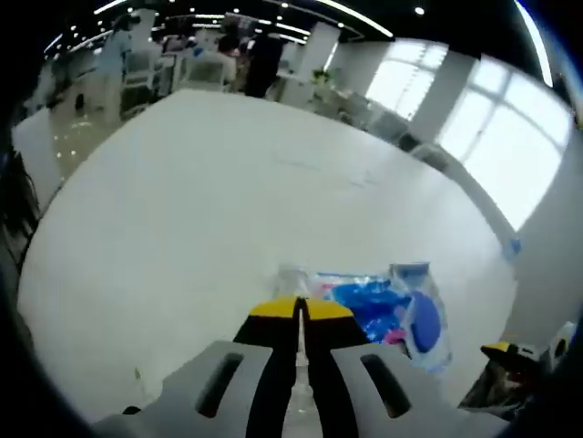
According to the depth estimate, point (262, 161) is 39.2 cm from the camera.
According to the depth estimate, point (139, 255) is 16.6 cm from the camera.
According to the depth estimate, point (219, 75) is 149.7 cm from the camera.
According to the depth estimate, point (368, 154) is 70.7 cm from the camera.
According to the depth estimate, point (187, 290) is 16.9 cm from the camera.
